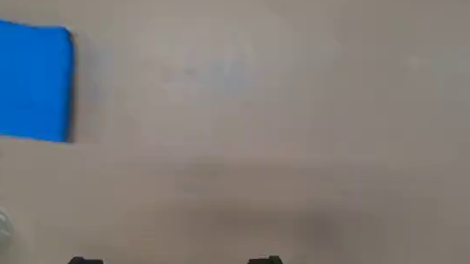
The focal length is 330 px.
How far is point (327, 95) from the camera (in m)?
0.520
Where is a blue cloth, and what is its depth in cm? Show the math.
Location: (19, 65)
Endpoints: (11, 135), (20, 24)
Size in pixels = √((20 − 11)² + (135 − 24)²) = 111 px
Actual size ≈ 17.7 cm
Distance from the camera = focal length × actual size / size in pixels = 330 × 17.7 / 111 = 52.6 cm
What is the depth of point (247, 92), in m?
0.531
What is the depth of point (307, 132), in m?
0.531
